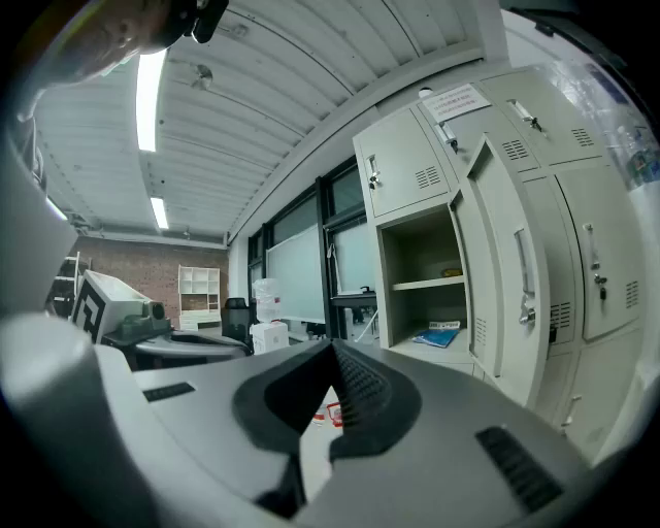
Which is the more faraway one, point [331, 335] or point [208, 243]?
Point [208, 243]
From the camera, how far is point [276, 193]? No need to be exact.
7 feet
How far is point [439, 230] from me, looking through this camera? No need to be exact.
2 feet
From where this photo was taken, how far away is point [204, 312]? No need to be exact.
11 feet
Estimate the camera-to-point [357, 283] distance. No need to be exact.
5 feet
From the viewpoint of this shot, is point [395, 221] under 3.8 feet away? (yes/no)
Yes
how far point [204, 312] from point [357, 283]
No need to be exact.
14 feet
